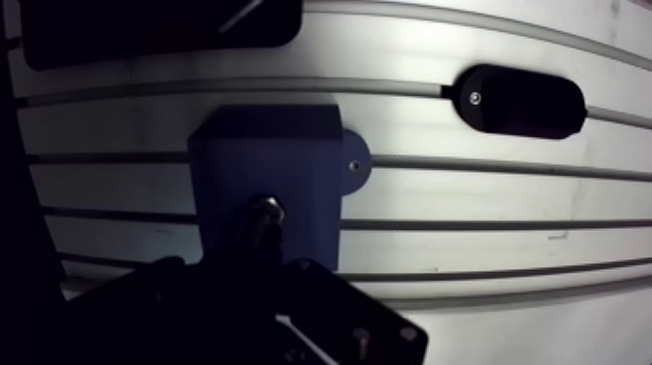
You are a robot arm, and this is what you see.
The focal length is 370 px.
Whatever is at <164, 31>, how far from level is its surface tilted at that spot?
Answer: around 5 degrees
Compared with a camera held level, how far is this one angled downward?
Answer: around 65 degrees
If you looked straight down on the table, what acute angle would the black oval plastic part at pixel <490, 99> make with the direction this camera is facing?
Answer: around 88 degrees
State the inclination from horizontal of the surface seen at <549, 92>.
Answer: around 63 degrees
